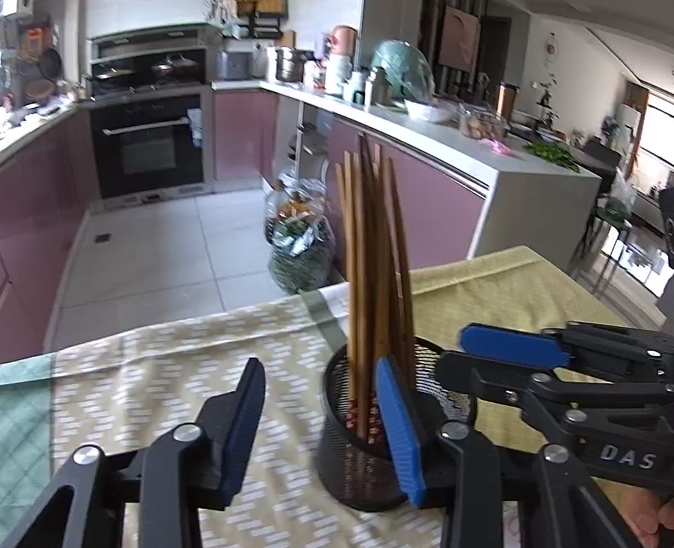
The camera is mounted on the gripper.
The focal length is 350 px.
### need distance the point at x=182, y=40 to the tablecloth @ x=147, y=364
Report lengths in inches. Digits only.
104.2

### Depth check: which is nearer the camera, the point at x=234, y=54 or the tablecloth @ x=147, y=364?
tablecloth @ x=147, y=364

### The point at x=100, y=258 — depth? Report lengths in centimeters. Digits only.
159.7

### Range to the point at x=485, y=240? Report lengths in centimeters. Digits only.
75.3

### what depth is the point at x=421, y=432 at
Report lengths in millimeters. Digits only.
78

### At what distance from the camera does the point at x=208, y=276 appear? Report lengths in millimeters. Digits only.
1591

